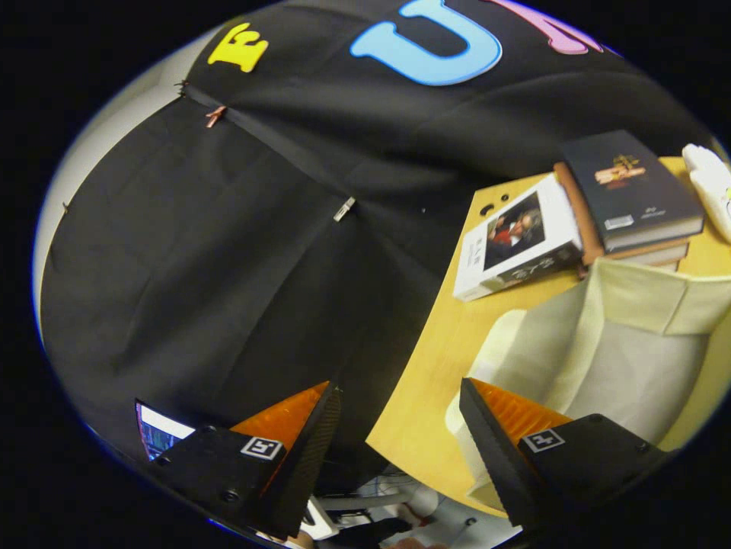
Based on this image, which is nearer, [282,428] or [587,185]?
[282,428]

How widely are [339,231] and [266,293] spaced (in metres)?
0.371

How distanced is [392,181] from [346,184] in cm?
19.2

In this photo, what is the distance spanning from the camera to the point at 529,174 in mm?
544

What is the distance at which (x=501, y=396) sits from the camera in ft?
0.330

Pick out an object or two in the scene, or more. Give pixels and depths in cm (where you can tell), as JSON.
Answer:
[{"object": "white shoe", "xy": [717, 191]}, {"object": "portrait cover", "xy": [515, 240], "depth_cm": 36.9}, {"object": "screen", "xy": [160, 435]}, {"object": "cream-coloured storage box", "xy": [590, 359]}, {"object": "dark book", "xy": [629, 195]}, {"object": "yellow wooden table", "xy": [424, 382], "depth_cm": 46.7}]

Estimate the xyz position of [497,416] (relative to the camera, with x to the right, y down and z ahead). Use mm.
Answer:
(57, 73, 83)

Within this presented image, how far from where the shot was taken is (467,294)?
472 mm

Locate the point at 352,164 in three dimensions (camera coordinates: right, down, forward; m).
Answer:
(-0.058, -0.446, 0.808)

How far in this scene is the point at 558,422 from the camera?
0.205 ft

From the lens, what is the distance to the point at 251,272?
77.0cm

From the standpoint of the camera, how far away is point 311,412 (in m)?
0.102

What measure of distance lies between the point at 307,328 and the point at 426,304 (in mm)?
519

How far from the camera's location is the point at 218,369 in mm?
657

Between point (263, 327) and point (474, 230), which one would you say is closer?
point (474, 230)

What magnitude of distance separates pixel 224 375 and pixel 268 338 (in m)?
0.222

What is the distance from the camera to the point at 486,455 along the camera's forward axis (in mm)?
71
